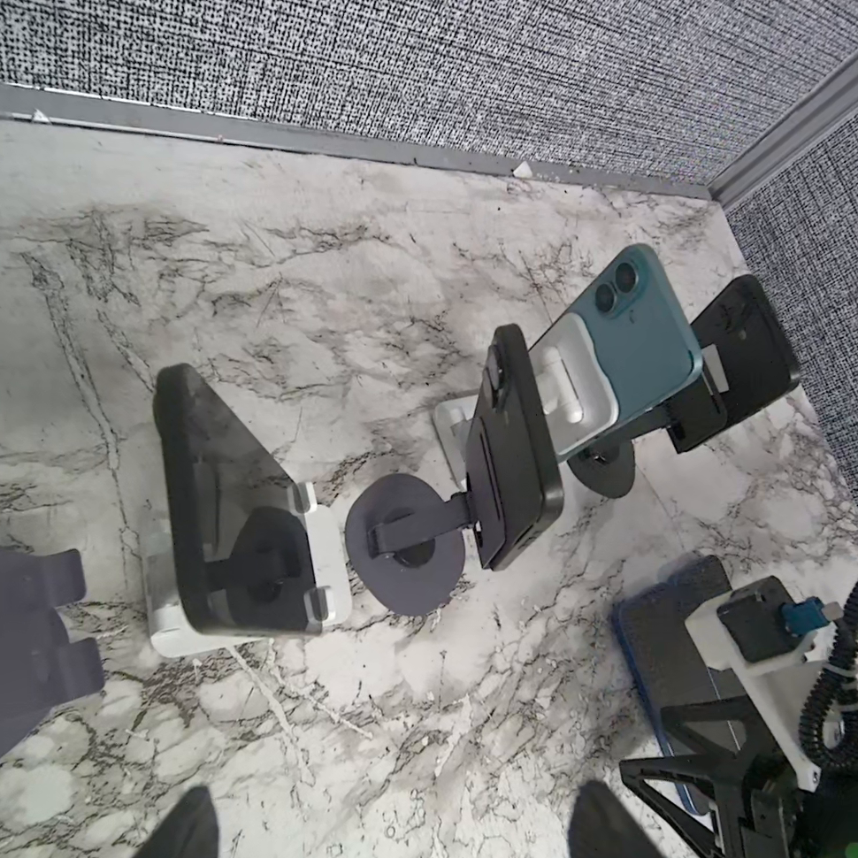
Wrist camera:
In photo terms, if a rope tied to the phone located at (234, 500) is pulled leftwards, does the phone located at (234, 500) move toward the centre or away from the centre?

away from the centre

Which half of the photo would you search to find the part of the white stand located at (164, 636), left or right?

left

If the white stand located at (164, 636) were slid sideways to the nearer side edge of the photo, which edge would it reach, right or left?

left

